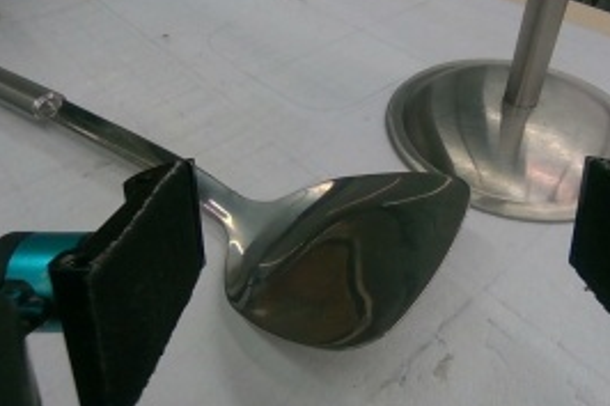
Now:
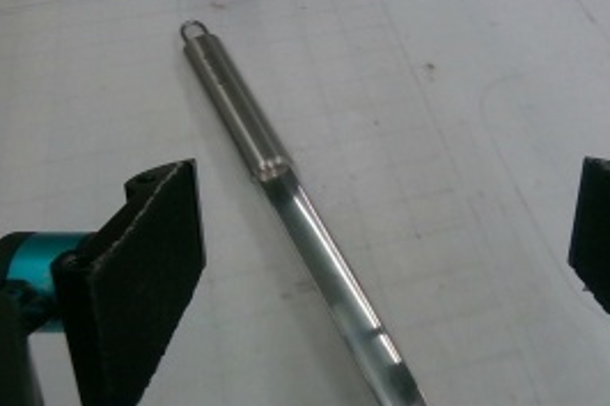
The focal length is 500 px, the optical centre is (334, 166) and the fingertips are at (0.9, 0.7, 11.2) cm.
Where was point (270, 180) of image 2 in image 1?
[49, 112]
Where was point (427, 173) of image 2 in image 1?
[179, 84]
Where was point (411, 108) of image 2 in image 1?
[157, 58]
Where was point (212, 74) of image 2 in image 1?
out of view
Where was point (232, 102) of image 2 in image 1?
out of view
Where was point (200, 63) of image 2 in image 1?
out of view
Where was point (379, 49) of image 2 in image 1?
[122, 37]
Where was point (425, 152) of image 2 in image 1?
[174, 75]
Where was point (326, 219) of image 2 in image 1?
[111, 123]
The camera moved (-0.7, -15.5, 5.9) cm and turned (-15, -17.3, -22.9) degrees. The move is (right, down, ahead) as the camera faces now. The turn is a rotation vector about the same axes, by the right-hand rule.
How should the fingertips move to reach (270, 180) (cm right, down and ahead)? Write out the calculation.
Same point in image 1: (49, 112)
Lens distortion: small
With the camera's turn undone = (49, 112) rotated by (15, 17.3, 22.9) degrees = (272, -90)
Disparity in y = -90 - 180 = -270 px
Pixels from centre = -90 - 166 = -256 px
Depth = (focal length · move down - pixels from centre · move ahead) / disparity = (500 · (-15.5) - (-256) · 5.9) / (-270) = (-7750 - (-1510.4)) / (-270) = -6239.6 / (-270) = 23.1 cm
Right of the camera = (x - centre x) · depth / focal length = (270 - 334) · 23.1 / 500 = -3.0 cm
Down from the camera = (y - centre y) · depth / focal length = (180 - 166) · 23.1 / 500 = 0.6 cm
Offset = (right, down, depth) - fingertips = (-3.0, 0.6, 23.1) - (0.9, 0.7, 11.2) = (-3.9, -0.1, 11.9) cm
Between the fingers? no
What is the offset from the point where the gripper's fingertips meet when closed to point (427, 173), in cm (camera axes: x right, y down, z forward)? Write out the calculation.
Same point in image 1: (179, 84)
Lens distortion: small
With the camera's turn undone = (179, 84) rotated by (15, 17.3, 22.9) degrees = (398, -80)
Disparity in y = -80 - 173 = -253 px
Pixels from centre = -80 - 166 = -246 px
Depth = (focal length · move down - pixels from centre · move ahead) / disparity = (500 · (-15.5) - (-246) · 5.9) / (-253) = (-7750 - (-1451.4)) / (-253) = -6298.6 / (-253) = 24.9 cm
Right of the camera = (x - centre x) · depth / focal length = (427 - 334) · 24.9 / 500 = 4.6 cm
Down from the camera = (y - centre y) · depth / focal length = (173 - 166) · 24.9 / 500 = 0.3 cm
Offset = (right, down, depth) - fingertips = (4.6, 0.3, 24.9) - (0.9, 0.7, 11.2) = (3.7, -0.4, 13.7) cm
Between the fingers? no
